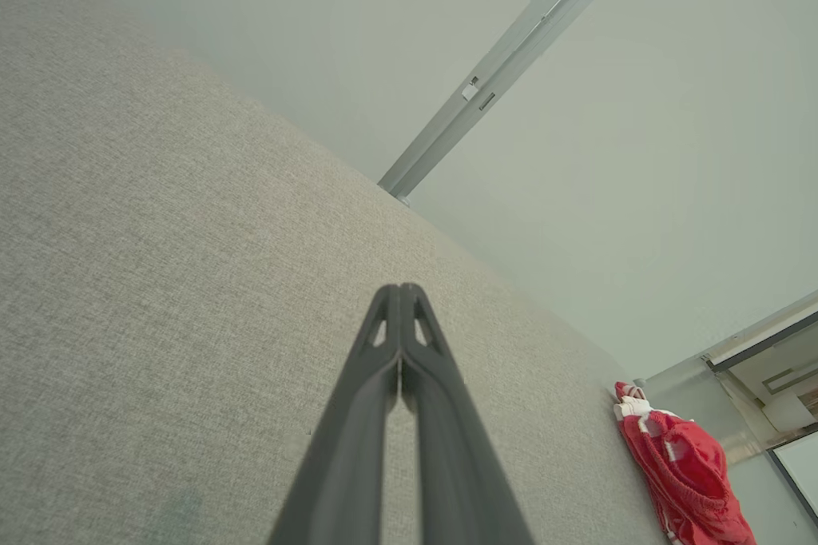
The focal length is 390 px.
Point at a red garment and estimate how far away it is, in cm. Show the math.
Pixel: (677, 452)
Edges: (650, 492), (724, 460)
Span in the image = sqrt((724 - 650)**2 + (492 - 460)**2) = 81 px
Real span ~ 7.9 cm
Distance = focal length * real span / span in the image = 390 * 7.9 / 81 = 38.0 cm
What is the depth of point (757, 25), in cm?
60.1
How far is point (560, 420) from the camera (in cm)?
37.3
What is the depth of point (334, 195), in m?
0.366
